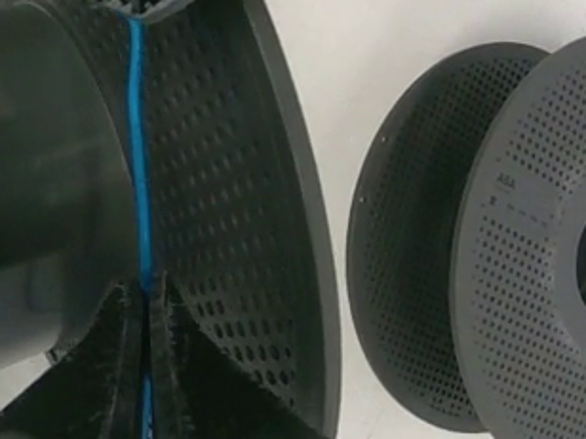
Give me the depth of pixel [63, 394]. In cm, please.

8.9 centimeters

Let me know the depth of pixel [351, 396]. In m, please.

0.395 meters

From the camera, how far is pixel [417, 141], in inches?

15.4 inches

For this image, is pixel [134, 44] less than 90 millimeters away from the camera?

no

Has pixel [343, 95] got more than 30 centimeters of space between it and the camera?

yes

